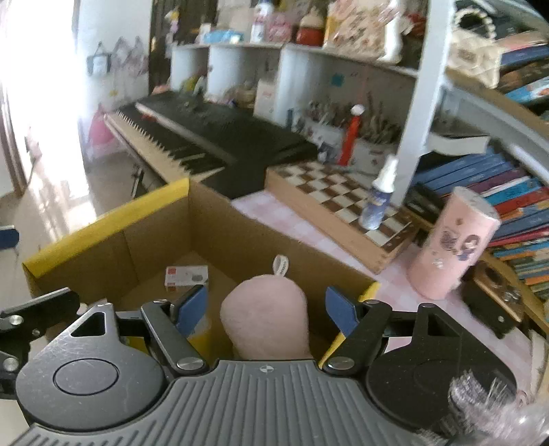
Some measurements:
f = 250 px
Estimate depth: the cardboard box @ [106, 226]. Answer in cm.
It's 21.9 centimetres away.
Estimate the extra distance from the camera to point [356, 155] compared with point [445, 256]. Answer in cm.
Roughly 32.3 centimetres farther from the camera.
Please determine how far apart point [107, 245] and the cardboard box @ [106, 226] are. Answer in cm.
Somewhere around 2.2 centimetres.
what is distance of point [293, 354] to the camera
Answer in cm.
About 17.9 centimetres.
